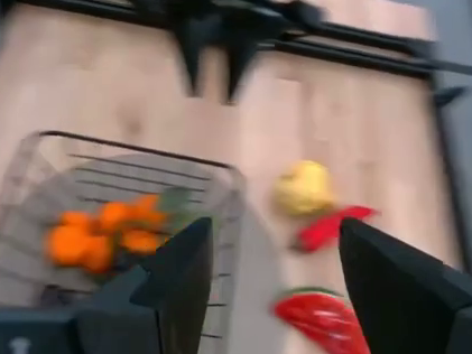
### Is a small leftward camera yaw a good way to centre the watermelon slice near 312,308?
No

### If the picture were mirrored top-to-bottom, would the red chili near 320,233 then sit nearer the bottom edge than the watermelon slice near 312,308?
Yes

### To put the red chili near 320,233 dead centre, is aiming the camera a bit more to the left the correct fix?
No

